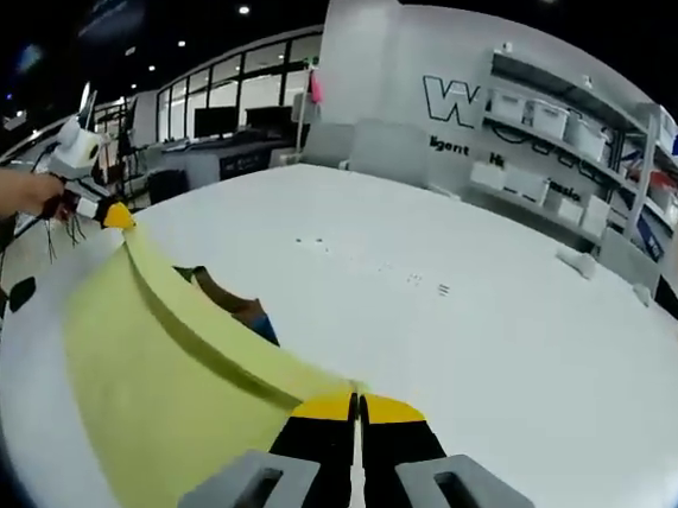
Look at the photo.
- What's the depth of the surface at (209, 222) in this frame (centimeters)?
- 44.4 centimeters
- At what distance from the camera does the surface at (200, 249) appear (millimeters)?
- 352 millimeters
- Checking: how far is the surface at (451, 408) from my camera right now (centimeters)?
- 16.3 centimeters
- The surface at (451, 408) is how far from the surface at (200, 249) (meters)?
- 0.389 meters
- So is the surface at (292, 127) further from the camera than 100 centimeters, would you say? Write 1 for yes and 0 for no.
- 1
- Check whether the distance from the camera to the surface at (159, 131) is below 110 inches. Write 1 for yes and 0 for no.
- 0
